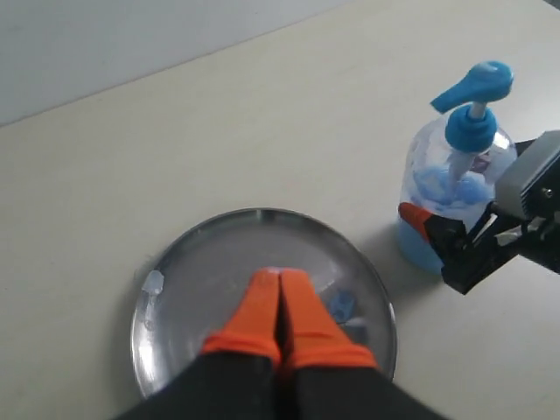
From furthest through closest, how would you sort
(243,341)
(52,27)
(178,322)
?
(52,27) → (178,322) → (243,341)

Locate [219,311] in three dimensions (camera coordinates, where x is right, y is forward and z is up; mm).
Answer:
(-60, 439, -123)

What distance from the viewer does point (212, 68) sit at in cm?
66.1

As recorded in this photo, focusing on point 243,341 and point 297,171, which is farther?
point 297,171

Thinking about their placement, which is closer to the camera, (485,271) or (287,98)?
(485,271)

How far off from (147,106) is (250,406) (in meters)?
0.595

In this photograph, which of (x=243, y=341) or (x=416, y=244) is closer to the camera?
(x=243, y=341)

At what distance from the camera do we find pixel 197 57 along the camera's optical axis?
671 millimetres

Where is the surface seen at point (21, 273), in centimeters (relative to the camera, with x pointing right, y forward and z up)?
(-26.8, 45.5, -8.7)

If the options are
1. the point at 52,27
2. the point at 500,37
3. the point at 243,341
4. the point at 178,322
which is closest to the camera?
the point at 243,341

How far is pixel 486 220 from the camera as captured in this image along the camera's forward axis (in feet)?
1.125

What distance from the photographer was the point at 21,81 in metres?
0.543

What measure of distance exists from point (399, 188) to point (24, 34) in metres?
0.482

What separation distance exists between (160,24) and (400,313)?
47.9cm

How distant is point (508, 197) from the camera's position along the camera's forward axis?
0.273 m

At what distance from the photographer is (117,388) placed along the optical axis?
0.395m

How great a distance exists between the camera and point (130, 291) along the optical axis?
449 mm

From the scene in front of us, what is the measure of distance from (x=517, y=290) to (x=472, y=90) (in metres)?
0.294

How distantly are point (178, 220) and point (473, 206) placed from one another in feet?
1.030

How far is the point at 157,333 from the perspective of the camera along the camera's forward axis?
420 millimetres

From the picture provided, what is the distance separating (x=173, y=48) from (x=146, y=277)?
35.4 centimetres

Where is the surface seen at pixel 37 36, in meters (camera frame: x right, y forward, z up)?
(-0.284, 0.513, 0.182)

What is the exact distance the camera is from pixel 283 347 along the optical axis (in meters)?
0.097
